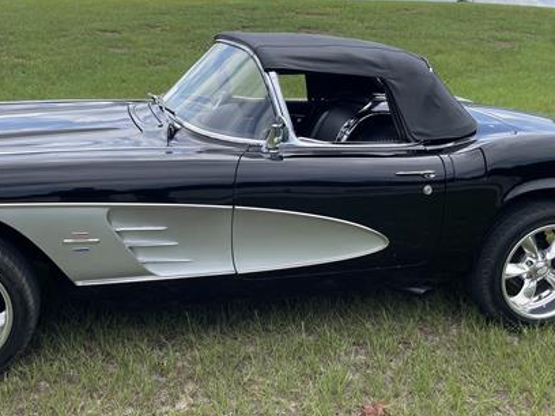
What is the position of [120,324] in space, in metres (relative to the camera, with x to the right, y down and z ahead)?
(-0.82, 0.61, 3.41)

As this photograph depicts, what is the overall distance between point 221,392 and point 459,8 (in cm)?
2541

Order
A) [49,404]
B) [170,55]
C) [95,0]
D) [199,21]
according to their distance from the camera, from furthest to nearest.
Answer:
[95,0] → [199,21] → [170,55] → [49,404]

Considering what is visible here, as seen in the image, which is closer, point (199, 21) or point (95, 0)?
point (199, 21)

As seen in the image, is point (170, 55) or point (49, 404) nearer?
point (49, 404)

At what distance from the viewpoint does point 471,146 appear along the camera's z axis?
3433 mm

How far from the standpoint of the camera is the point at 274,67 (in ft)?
10.9

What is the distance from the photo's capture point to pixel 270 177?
301 cm

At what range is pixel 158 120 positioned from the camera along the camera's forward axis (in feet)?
11.9

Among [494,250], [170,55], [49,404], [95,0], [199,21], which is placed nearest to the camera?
[49,404]

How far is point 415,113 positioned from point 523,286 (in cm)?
110

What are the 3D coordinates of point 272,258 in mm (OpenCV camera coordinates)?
(-24, 238, 3111)

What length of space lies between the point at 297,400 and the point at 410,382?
541 millimetres

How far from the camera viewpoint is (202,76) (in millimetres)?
3735

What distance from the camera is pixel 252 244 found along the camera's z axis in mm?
3055

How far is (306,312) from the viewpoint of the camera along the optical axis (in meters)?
3.66

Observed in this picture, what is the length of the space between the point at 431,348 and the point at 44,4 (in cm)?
2526

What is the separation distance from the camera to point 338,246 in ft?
10.5

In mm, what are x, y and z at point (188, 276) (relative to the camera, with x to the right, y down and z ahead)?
(-410, 314, 3015)

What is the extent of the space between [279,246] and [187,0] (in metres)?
26.7

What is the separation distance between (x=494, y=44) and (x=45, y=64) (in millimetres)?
12520

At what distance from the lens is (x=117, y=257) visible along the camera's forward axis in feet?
9.50

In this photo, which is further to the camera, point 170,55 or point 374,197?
point 170,55
